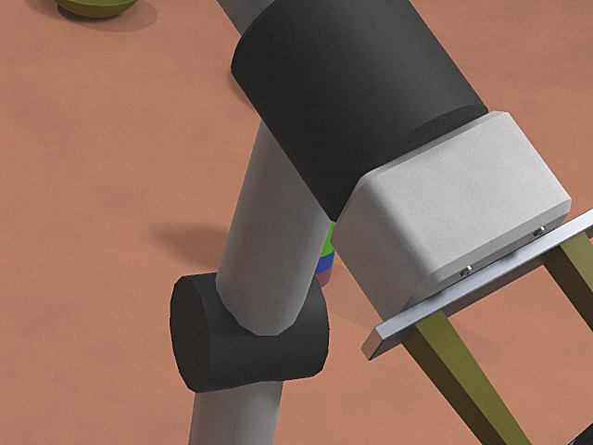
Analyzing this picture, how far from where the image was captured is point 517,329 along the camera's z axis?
1.187 metres

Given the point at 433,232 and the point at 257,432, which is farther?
the point at 257,432

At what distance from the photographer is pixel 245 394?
2.873 ft

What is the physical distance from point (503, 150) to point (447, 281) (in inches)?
2.16

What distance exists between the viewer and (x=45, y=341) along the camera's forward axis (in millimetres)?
1092

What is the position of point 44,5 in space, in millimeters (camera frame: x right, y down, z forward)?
(-246, -212, 1554)

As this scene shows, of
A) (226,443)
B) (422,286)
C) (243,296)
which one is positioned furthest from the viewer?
(226,443)

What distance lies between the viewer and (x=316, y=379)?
109.9 cm

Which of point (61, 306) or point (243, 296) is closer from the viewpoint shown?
point (243, 296)

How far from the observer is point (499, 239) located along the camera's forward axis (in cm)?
56.1

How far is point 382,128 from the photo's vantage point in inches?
22.20

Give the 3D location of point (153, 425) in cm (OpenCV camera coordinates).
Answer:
(-9.3, 13.2, 103.2)

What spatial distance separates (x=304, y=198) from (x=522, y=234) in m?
0.228

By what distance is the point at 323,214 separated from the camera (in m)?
0.795

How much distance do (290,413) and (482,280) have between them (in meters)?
0.510

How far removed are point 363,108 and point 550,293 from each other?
0.699m

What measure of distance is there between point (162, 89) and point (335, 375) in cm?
42.8

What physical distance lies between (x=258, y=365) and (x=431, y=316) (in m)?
0.307

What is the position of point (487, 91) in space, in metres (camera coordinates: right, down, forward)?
(0.184, -0.126, 1.530)

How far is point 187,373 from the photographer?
87.6cm

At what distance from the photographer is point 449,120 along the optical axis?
1.867ft

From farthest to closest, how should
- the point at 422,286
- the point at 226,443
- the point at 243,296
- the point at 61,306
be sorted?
the point at 61,306, the point at 226,443, the point at 243,296, the point at 422,286

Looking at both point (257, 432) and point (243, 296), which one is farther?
point (257, 432)
